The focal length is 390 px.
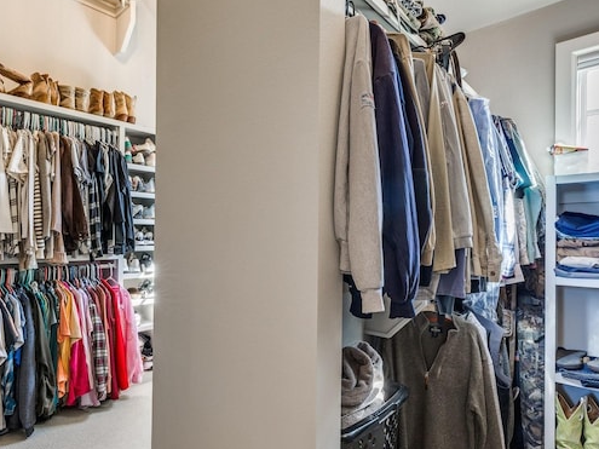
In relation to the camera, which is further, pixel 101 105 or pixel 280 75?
pixel 101 105

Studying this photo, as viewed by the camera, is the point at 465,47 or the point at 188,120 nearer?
the point at 188,120

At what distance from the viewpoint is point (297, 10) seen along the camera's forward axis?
1076 millimetres

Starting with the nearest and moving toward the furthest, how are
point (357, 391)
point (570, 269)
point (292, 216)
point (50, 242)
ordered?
1. point (292, 216)
2. point (357, 391)
3. point (570, 269)
4. point (50, 242)

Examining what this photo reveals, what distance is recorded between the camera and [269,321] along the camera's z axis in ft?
3.63

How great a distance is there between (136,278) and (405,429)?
2.46 m

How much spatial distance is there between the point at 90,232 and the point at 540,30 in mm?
3109

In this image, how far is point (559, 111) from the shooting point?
233 centimetres

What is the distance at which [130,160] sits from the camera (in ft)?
10.1

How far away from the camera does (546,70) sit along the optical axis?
7.86ft

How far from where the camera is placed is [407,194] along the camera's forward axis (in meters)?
1.02

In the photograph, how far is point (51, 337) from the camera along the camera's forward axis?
241 centimetres

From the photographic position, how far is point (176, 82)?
1.51 m

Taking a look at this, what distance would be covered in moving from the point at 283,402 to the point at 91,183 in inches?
88.1

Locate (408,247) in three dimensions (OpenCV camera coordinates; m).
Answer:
(0.28, 0.06, 1.00)

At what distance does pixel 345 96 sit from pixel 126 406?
2620 millimetres

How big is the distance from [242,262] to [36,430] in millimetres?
2121

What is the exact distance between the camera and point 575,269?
1.94 meters

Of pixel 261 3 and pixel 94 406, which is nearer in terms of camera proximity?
pixel 261 3

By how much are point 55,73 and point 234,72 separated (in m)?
2.50

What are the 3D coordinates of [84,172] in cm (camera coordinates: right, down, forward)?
(-143, -34, 261)

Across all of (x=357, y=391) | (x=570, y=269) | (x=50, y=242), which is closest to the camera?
(x=357, y=391)

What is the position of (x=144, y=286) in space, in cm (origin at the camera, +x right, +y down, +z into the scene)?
(-133, 53, 333)
